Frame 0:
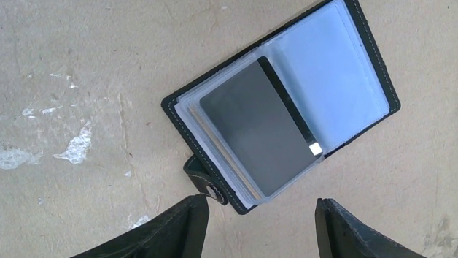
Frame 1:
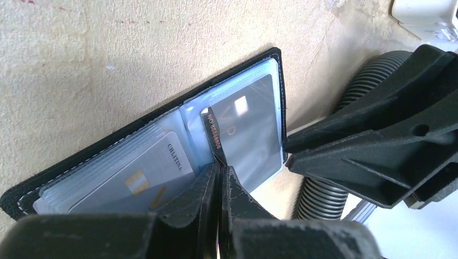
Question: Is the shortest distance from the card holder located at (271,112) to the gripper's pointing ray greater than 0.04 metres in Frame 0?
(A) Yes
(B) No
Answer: (B)

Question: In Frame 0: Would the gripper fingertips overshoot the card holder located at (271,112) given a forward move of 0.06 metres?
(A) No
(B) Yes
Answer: (A)

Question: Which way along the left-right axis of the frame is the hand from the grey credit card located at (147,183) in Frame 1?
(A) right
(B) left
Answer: (A)

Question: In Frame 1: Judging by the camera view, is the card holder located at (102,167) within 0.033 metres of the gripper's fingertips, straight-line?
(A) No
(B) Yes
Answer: (A)

